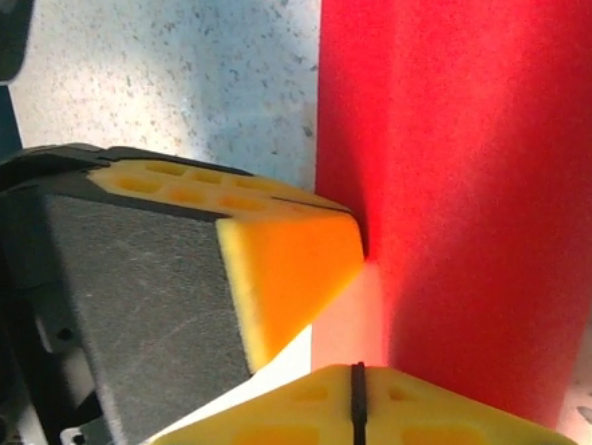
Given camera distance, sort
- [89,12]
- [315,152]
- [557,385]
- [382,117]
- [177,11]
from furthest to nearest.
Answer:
[89,12] → [177,11] → [315,152] → [382,117] → [557,385]

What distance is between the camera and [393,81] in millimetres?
109

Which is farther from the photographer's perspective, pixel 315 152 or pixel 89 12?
pixel 89 12

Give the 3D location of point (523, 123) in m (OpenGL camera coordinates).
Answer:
(0.037, 0.016, -0.082)

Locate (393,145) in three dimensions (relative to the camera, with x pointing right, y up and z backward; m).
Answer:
(0.021, 0.017, -0.113)

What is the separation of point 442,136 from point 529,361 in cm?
4.6

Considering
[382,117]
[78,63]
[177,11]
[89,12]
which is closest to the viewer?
[382,117]

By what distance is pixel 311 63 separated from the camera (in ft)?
0.441

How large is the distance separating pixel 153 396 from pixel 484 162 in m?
0.083

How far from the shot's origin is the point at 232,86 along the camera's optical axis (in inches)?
6.78

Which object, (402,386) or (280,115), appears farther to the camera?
(280,115)

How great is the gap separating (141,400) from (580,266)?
92mm

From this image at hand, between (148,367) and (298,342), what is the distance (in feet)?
0.258

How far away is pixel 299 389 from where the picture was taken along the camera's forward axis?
8.1 cm

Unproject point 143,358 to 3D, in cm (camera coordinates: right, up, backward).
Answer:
(-3.1, -2.8, -11.3)

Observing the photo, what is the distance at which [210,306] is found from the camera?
0.110 m

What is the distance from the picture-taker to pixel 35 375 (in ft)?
0.403

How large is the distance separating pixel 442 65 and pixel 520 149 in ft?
0.071

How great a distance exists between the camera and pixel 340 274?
0.125m

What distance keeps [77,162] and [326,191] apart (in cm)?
6.1

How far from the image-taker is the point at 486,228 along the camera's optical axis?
0.094 meters

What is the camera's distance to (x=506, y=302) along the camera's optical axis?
9.5cm
